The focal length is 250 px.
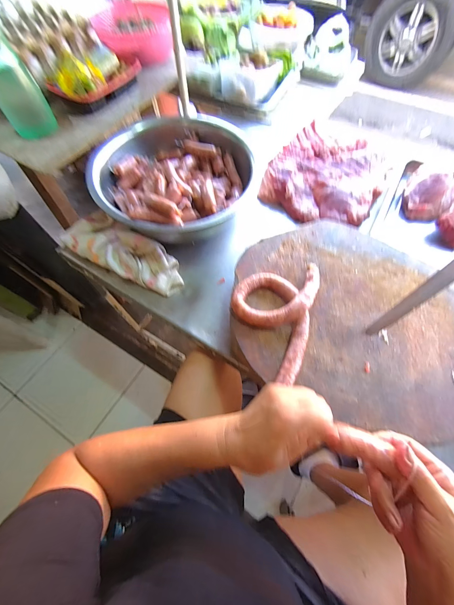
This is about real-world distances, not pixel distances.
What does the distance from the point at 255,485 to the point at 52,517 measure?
2.823 feet

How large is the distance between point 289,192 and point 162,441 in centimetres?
62.9

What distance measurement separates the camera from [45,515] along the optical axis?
231 mm

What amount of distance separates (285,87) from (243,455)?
3.709ft

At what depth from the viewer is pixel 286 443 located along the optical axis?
24.1 centimetres

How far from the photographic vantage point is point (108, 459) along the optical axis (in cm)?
30.7

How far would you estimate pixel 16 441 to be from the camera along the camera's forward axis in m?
1.088

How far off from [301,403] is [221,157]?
0.631 m

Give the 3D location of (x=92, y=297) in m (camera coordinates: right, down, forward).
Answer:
(-0.632, -0.022, 1.211)

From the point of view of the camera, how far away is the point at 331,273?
483 mm

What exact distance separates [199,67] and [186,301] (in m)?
0.767

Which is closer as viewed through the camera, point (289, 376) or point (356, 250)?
point (289, 376)

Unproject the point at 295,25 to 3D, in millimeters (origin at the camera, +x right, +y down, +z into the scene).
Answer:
(272, -1096, 1015)

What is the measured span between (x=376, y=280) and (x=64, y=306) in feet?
4.263

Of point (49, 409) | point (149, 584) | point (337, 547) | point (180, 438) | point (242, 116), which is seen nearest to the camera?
point (149, 584)

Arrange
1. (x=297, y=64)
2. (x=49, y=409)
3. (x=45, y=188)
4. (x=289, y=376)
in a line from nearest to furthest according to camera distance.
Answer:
(x=289, y=376)
(x=45, y=188)
(x=297, y=64)
(x=49, y=409)

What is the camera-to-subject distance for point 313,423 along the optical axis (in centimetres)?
24.0

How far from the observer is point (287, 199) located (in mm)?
667

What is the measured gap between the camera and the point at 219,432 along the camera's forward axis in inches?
11.36

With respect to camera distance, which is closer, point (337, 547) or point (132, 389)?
point (337, 547)

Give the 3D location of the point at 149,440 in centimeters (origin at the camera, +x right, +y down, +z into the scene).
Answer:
(-9.5, 16.9, 31.0)

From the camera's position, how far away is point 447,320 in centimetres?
43.5

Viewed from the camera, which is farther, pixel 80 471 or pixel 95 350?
pixel 95 350
